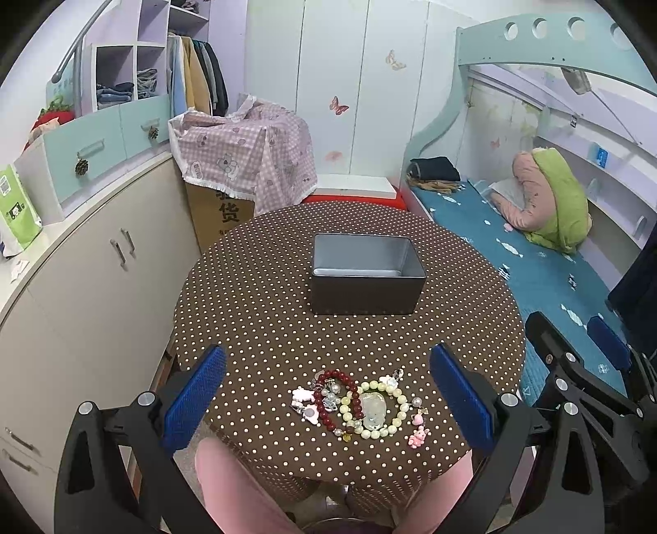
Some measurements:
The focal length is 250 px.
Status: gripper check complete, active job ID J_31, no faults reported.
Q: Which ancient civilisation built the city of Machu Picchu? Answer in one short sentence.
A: Machu Picchu was built by the Inca.
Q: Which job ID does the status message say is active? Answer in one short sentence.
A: The active job ID is J_31.
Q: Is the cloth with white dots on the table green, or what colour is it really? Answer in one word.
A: Brown
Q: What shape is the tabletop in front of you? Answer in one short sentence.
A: The tabletop is round.
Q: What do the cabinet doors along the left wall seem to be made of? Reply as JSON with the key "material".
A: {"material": "painted wood"}
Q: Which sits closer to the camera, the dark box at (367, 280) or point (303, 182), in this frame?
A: the dark box at (367, 280)
